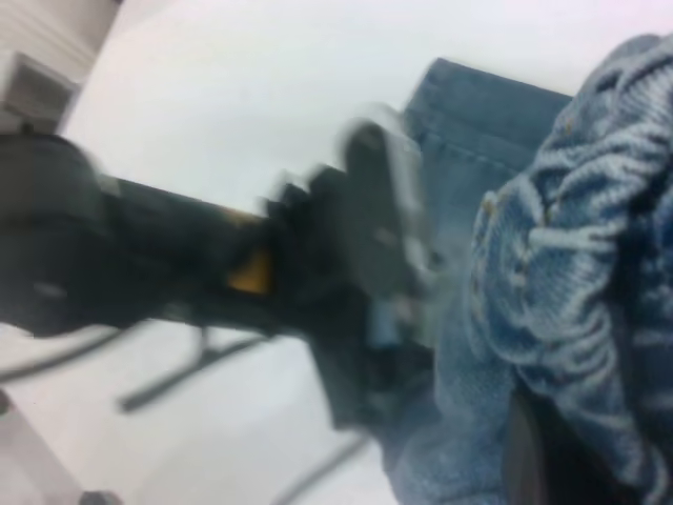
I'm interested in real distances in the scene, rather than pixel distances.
I want to know how far the spot at (x=383, y=64) is from the spot at (x=563, y=59).
16.4 centimeters
What depth would a depth sensor at the camera report for the spot at (x=322, y=35)?
62.1 centimeters
If I'm looking through this camera, how far away is the spot at (x=48, y=24)?
95.4 centimeters
Which is farther out, the spot at (x=368, y=466) or the spot at (x=383, y=64)?
the spot at (x=383, y=64)
